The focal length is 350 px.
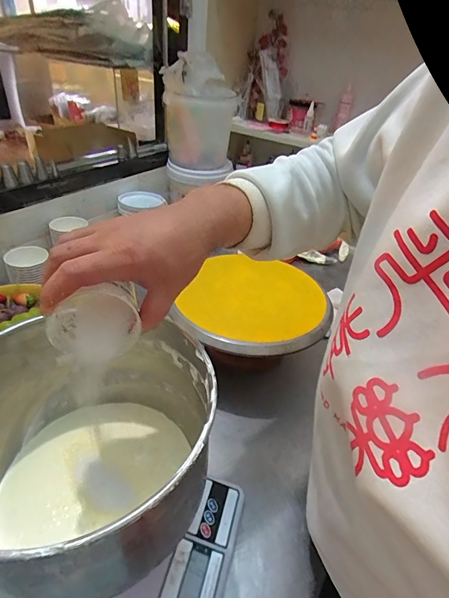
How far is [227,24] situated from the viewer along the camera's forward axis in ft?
3.65

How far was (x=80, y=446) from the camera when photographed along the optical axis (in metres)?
0.39

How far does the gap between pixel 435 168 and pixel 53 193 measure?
83.9 centimetres

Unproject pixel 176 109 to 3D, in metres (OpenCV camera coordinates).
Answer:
(-0.131, -0.519, 0.953)

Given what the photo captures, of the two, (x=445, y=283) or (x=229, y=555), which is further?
(x=229, y=555)

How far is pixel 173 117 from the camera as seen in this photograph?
0.97m

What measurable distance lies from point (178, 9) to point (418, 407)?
1203 millimetres

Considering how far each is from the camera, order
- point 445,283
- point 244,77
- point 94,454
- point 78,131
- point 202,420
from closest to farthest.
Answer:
point 445,283 < point 94,454 < point 202,420 < point 78,131 < point 244,77

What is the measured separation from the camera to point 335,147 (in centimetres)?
36.8

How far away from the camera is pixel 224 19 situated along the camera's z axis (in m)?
1.10

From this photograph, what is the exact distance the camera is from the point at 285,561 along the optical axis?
411 millimetres

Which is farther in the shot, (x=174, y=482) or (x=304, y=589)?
(x=304, y=589)

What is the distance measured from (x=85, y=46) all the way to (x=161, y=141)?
0.32 metres

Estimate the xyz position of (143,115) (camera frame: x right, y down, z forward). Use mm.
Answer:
(-315, -715, 1358)

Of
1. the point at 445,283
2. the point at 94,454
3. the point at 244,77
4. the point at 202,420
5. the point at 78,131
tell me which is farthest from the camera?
the point at 244,77

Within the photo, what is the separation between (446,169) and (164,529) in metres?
0.39

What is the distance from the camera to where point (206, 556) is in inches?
15.36

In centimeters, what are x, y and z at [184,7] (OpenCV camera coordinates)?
(-11.2, -82.0, 98.1)

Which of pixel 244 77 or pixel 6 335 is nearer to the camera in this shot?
pixel 6 335

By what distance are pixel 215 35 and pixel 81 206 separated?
2.333 feet

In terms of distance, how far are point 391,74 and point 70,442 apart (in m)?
1.34

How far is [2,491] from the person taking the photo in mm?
343

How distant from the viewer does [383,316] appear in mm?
234
